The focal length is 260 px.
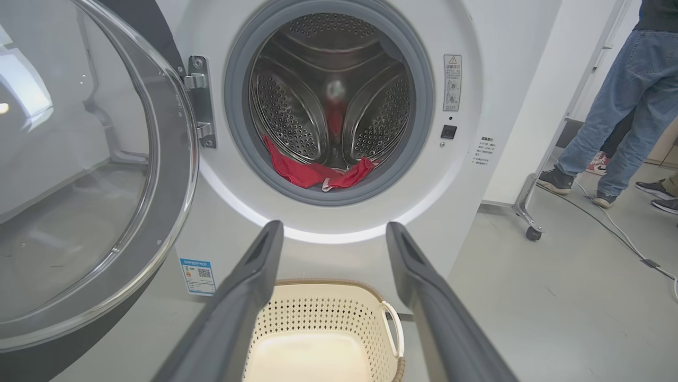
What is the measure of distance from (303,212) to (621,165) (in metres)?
1.842

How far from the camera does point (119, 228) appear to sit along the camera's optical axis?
278 millimetres

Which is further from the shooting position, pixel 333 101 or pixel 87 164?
pixel 333 101

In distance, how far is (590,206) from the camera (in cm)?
145.0

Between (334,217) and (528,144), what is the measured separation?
94.2cm

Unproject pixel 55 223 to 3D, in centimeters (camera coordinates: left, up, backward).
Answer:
(26.5, -1.7, -22.6)

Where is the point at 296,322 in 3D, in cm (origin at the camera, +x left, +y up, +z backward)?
(9.2, -25.1, -54.8)

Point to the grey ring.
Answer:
(424,122)

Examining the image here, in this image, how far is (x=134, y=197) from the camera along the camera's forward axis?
0.289 metres

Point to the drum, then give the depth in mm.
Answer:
(329,96), 694 mm

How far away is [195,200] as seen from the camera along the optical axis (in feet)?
1.534

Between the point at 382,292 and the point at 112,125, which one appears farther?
the point at 382,292

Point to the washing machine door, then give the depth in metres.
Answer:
[79,185], 0.241 metres

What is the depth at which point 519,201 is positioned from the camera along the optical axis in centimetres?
112.6

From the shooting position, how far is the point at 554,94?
0.896 m

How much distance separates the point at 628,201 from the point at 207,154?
8.029ft

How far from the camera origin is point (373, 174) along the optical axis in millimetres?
476

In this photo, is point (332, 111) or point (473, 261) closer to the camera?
point (332, 111)

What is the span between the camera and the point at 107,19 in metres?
0.195

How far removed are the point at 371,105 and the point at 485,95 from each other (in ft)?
1.226
